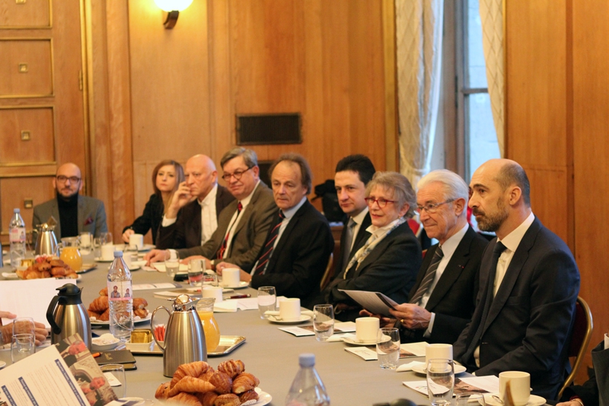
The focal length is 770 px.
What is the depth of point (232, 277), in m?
3.918
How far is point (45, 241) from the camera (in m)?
4.711
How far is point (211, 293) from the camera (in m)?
3.402
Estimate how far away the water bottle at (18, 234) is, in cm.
484.4
